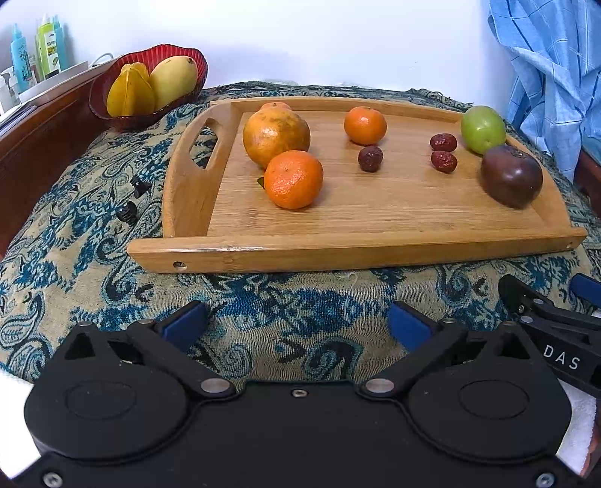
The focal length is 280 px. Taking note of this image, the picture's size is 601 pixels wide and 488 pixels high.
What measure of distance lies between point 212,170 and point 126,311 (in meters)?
0.13

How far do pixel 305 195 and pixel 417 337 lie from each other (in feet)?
0.37

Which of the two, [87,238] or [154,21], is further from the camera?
[154,21]

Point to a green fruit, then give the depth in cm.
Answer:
(483, 130), 24.2 cm

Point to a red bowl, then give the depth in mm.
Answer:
(98,97), 339 mm

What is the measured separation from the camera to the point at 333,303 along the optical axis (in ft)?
0.50

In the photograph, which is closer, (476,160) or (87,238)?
(87,238)

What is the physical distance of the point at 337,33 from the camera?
0.49m

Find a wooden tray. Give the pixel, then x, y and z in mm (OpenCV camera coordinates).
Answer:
(376,225), at (51, -8, 184)

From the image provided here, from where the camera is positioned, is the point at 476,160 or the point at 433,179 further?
the point at 476,160

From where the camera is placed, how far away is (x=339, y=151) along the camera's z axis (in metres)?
0.25

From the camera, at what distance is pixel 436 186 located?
0.22 meters

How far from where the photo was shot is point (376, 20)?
0.47 m

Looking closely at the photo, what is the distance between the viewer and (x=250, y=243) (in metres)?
0.15

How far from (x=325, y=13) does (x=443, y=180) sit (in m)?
0.50

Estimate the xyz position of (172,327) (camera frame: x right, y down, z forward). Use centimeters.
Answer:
(-5.0, 3.5, 9.8)

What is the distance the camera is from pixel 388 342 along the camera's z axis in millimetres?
135

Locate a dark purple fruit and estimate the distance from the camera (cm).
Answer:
[512, 175], 18.4 cm

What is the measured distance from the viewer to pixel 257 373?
0.406 ft

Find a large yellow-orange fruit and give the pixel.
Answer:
(276,135)

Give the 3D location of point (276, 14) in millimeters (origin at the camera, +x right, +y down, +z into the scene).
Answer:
(-50, -481, 461)

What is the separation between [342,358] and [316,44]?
62.0cm
